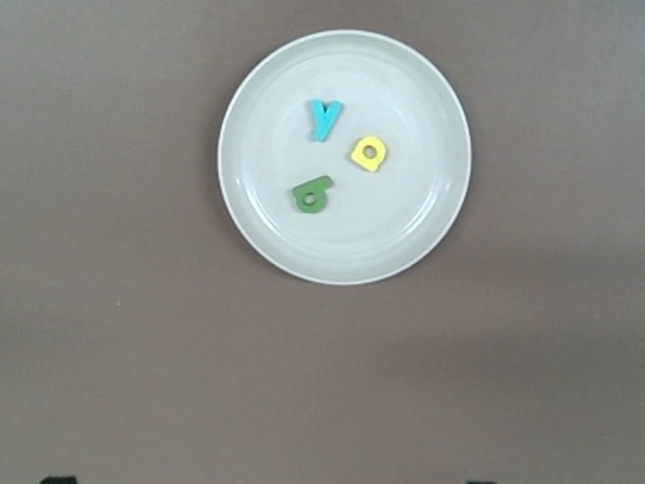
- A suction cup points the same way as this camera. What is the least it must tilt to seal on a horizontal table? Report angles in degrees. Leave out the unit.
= 12
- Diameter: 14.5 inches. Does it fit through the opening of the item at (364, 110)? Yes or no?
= No
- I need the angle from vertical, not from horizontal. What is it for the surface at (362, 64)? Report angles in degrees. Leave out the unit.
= 71
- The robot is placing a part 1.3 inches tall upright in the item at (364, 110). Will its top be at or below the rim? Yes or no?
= No
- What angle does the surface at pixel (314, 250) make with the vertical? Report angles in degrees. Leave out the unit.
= 69
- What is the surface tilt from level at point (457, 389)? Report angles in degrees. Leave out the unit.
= 0
